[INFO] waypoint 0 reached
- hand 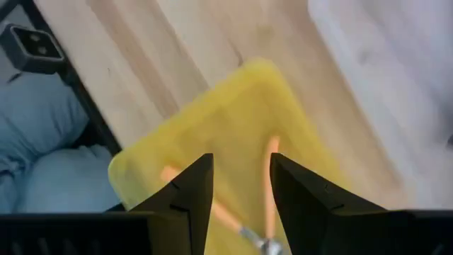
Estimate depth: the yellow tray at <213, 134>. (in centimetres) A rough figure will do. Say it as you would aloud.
Twenty-six centimetres.

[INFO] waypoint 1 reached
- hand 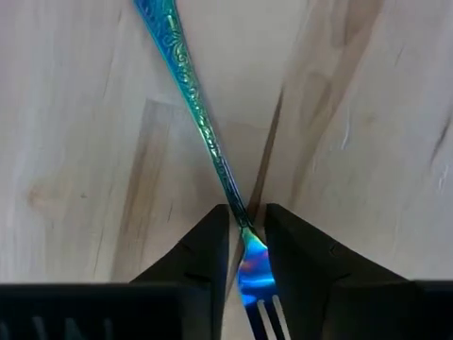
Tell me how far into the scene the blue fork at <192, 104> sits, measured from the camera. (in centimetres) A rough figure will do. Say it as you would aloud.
Ten centimetres.

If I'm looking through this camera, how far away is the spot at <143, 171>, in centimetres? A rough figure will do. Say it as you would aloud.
Eleven centimetres.

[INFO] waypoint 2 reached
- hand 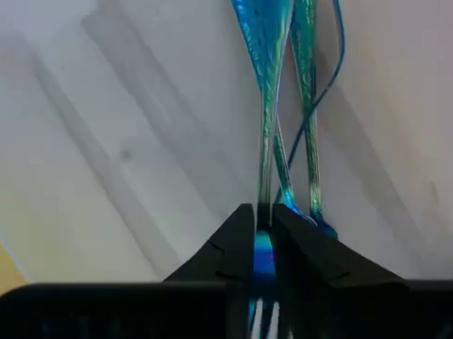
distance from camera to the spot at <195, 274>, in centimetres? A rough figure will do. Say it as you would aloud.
Six centimetres.

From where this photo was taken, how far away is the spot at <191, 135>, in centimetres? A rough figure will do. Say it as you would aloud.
Seventeen centimetres.

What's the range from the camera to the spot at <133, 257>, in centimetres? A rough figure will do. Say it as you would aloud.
Nineteen centimetres.

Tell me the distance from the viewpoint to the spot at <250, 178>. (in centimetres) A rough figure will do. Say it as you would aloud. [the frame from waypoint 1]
Eleven centimetres.

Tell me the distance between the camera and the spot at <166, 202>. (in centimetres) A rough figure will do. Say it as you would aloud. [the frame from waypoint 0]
Six centimetres.

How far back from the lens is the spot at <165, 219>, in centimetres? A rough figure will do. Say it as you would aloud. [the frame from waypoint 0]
Four centimetres.

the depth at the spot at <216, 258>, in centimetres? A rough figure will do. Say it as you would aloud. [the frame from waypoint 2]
Seven centimetres.

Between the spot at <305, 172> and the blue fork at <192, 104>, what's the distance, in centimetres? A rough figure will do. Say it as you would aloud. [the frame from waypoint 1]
Four centimetres.

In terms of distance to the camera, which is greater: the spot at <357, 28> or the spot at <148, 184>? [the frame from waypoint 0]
The spot at <148, 184>.

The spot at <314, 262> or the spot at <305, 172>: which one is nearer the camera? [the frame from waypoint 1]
The spot at <314, 262>.

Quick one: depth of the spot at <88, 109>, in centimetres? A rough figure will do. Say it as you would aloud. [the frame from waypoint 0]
Thirty centimetres.

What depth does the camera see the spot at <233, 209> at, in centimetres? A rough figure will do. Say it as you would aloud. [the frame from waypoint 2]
Eighteen centimetres.

